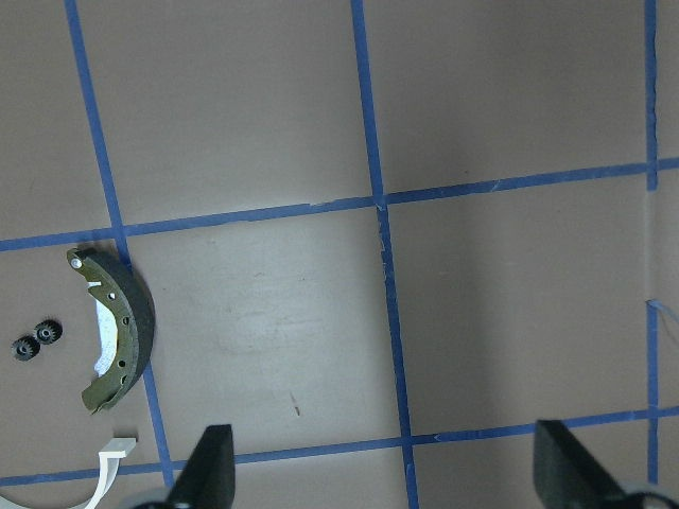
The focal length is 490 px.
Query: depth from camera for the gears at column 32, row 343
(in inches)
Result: The camera is 18.4 inches from the gears at column 32, row 343.
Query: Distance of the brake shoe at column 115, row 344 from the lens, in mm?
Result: Depth: 456 millimeters.
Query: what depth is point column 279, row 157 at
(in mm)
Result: About 436 millimeters.
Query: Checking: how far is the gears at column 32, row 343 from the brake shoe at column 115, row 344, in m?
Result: Around 0.085 meters.
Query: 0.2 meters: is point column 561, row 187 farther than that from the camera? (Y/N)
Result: Y
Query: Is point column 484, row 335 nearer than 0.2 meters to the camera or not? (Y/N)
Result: N
